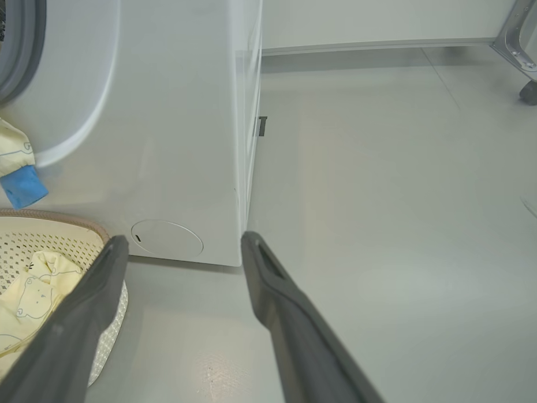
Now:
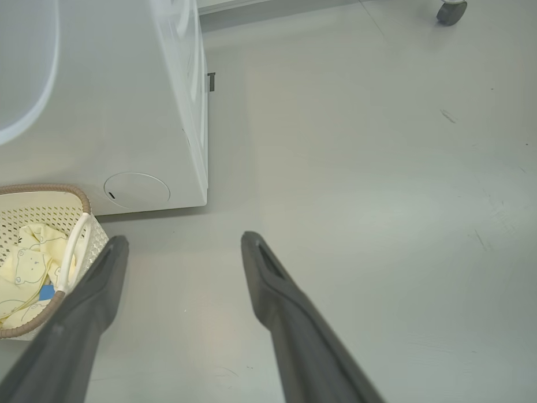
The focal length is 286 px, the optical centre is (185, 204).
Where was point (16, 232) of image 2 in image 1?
[29, 255]
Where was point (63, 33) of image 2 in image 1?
[122, 66]
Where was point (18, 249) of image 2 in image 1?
[27, 275]
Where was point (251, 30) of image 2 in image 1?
[309, 78]
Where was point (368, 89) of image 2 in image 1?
[438, 162]
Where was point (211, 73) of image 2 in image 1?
[263, 117]
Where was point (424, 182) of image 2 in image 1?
[502, 285]
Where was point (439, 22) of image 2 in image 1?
[520, 100]
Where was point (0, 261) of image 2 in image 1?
[6, 283]
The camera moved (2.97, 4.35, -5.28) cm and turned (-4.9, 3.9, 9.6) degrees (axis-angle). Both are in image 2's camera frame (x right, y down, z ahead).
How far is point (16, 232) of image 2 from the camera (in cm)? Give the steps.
Match in image 1: (29, 255)
Lens distortion: small
Corrected for the turn = (29, 255) rotated by (4.9, -3.9, -9.6) degrees = (15, 259)
Disparity in y = 259 − 232 = 27 px
Pixels from centre = 259 − 204 = 55 px
Depth = (focal length × move down − pixels from centre × move ahead) / disparity = (286 × 4.35 − 55 × (-5.28)) / 27 = (1244.1 − (-290.4)) / 27 = 1534.5 / 27 = 56.8 cm
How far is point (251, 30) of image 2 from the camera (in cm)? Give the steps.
Match in image 1: (309, 78)
Lens distortion: small
Corrected for the turn = (309, 78) rotated by (4.9, -3.9, -9.6) degrees = (267, 33)
Disparity in x = 267 − 251 = 16 px
Pixels from centre = 267 − 185 = 82 px
Depth = (focal length × move right − pixels from centre × move ahead) / disparity = (286 × 2.97 − 82 × (-5.28)) / 16 = (849.42 − (-432.96)) / 16 = 1282.38 / 16 = 80.1 cm
